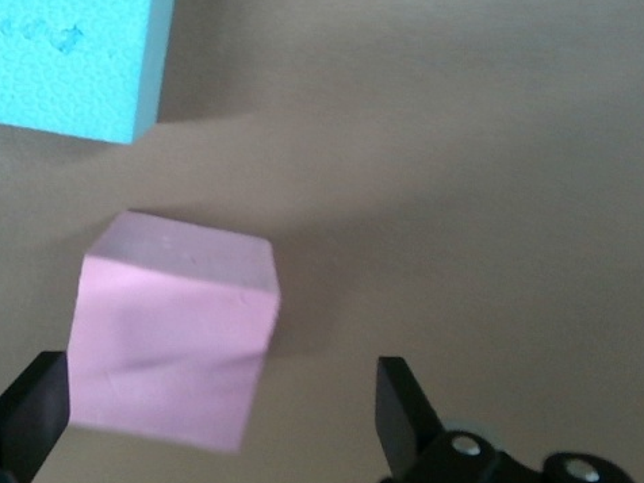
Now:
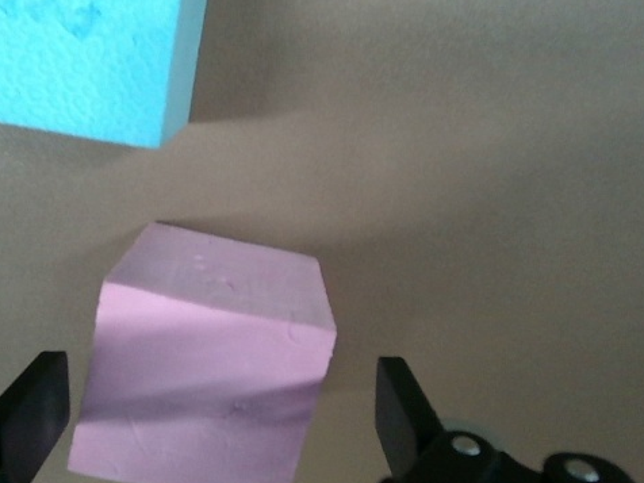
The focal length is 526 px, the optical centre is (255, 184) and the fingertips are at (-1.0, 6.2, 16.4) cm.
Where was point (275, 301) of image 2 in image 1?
[230, 272]
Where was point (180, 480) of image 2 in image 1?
[151, 423]
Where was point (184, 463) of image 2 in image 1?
[154, 408]
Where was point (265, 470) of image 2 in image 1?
[222, 413]
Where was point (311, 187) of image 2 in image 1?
[263, 178]
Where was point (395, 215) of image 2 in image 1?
[336, 202]
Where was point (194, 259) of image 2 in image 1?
[161, 239]
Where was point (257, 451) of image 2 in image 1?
[215, 397]
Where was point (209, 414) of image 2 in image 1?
[174, 367]
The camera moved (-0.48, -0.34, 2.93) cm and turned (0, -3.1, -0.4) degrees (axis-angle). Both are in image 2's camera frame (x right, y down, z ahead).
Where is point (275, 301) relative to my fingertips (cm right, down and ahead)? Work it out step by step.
Match in image 1: (230, 272)
Lens distortion: small
Corrected for the turn = (230, 272) rotated by (0, 3.1, 0.4) degrees = (258, 272)
Parallax in y = 272 − 301 = -29 px
Pixels from centre = 272 − 184 = 88 px
Depth = (focal length × move down − pixels from centre × move ahead) ÷ parallax = (526 × (-0.34) − 88 × 2.93) ÷ (-29) = (-178.84 − 257.84) ÷ (-29) = -436.68 ÷ (-29) = 15.1 cm
Right of the camera = (x − centre x) × depth ÷ focal length = (275 − 255) × 15.1 ÷ 526 = 0.6 cm
Down from the camera = (y − centre y) × depth ÷ focal length = (301 − 184) × 15.1 ÷ 526 = 3.4 cm
From the fingertips = (right, down, depth) − fingertips = (0.6, 3.4, 15.1) − (-1.0, 6.2, 16.4) = (1.6, -2.8, -1.3) cm
Would the fingertips close on that exact spot? no
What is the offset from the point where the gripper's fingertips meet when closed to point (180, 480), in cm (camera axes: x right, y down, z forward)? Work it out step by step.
Match in image 1: (151, 423)
Lens distortion: small
Corrected for the turn = (151, 423) rotated by (0, 3.1, 0.4) degrees = (179, 420)
Parallax in y = 420 − 480 = -60 px
Pixels from centre = 420 − 184 = 236 px
Depth = (focal length × move down − pixels from centre × move ahead) ÷ parallax = (526 × (-0.34) − 236 × 2.93) ÷ (-60) = (-178.84 − 691.48) ÷ (-60) = -870.32 ÷ (-60) = 14.5 cm
Right of the camera = (x − centre x) × depth ÷ focal length = (180 − 255) × 14.5 ÷ 526 = -2.1 cm
Down from the camera = (y − centre y) × depth ÷ focal length = (480 − 184) × 14.5 ÷ 526 = 8.2 cm
From the fingertips = (right, down, depth) − fingertips = (-2.1, 8.2, 14.5) − (-1.0, 6.2, 16.4) = (-1.1, 2.0, -1.9) cm
Would the fingertips close on that exact spot? no
